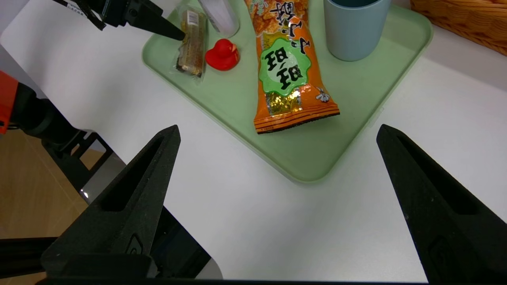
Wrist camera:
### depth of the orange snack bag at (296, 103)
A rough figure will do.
About 0.32 metres from the camera.

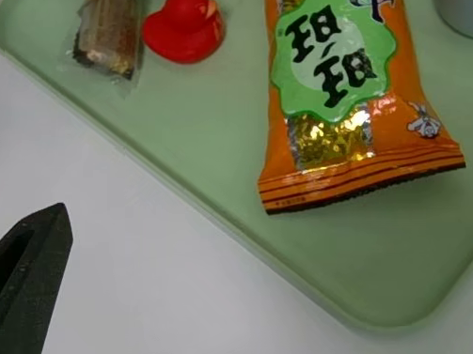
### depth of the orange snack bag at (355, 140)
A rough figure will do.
About 0.32 metres from the camera.

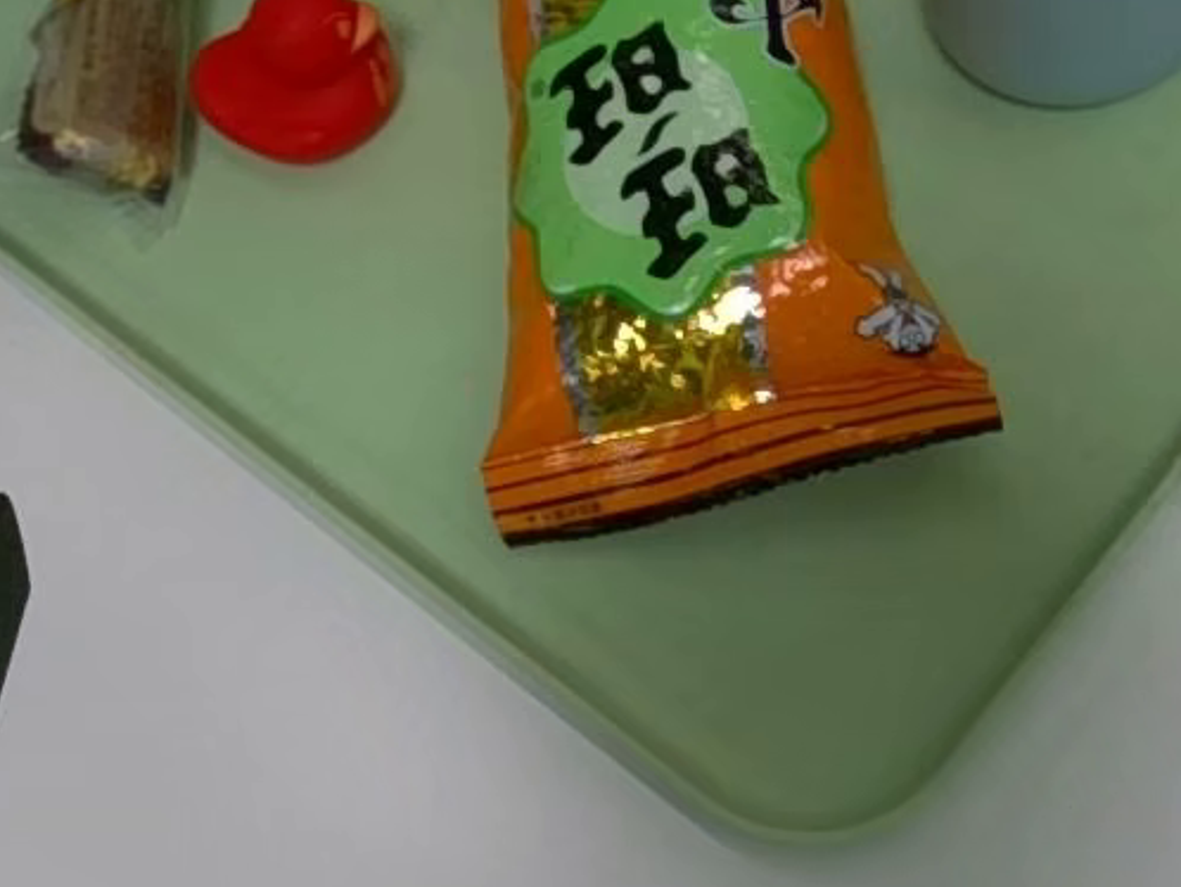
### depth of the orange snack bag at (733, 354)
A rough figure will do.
About 0.32 metres from the camera.

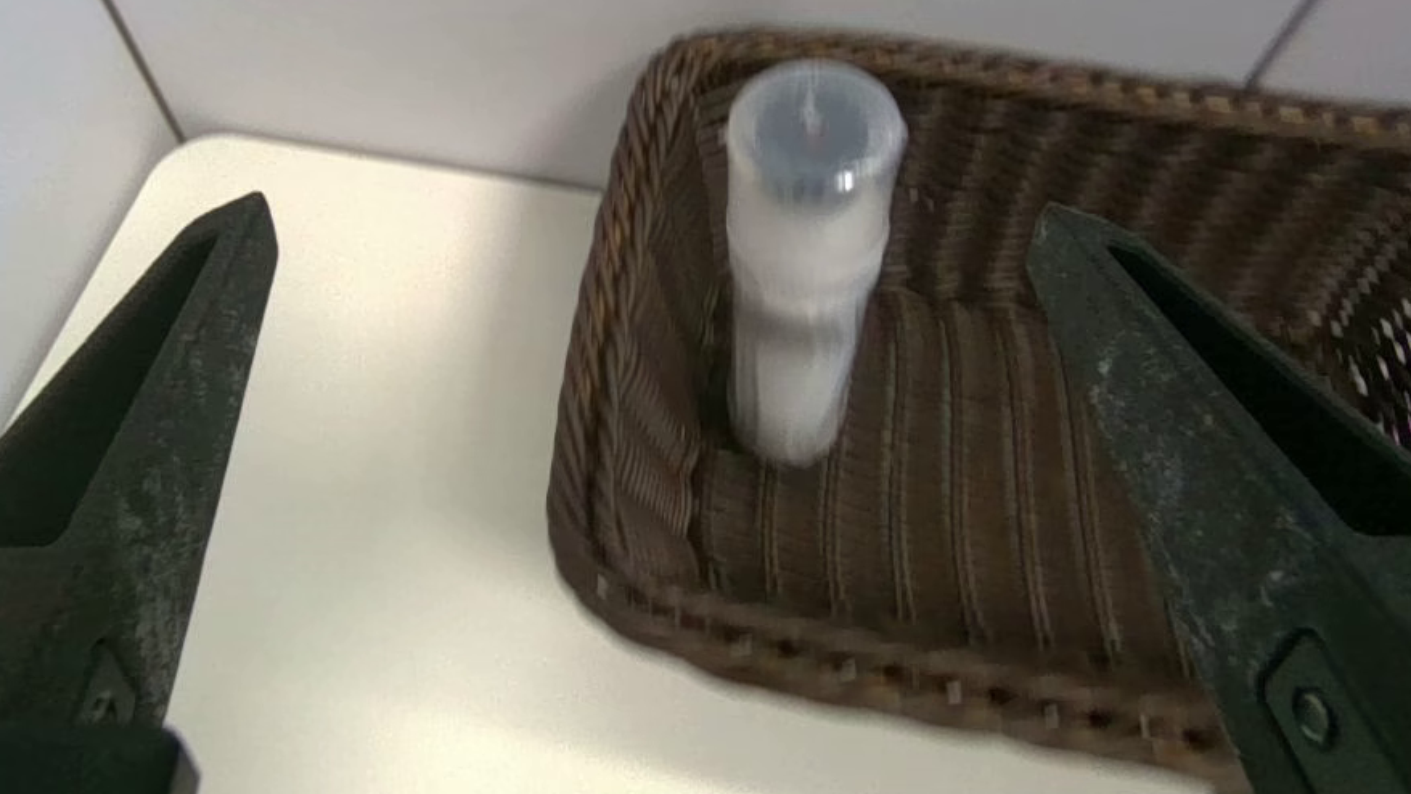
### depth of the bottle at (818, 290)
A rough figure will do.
About 0.27 metres from the camera.

